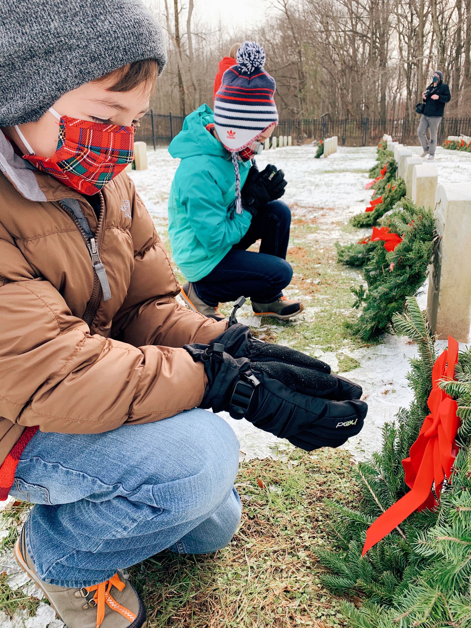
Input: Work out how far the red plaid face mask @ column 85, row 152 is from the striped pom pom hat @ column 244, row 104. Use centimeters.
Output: About 70.8 cm.
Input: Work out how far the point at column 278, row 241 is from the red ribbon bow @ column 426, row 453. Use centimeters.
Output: About 88.8 cm.
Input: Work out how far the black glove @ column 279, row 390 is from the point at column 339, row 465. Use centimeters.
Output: About 27.8 cm.
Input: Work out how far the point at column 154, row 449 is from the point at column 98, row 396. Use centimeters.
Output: About 9.0 cm.
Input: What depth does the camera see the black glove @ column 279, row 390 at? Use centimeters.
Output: About 76.2 cm.
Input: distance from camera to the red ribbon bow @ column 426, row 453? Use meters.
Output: About 0.723 m.
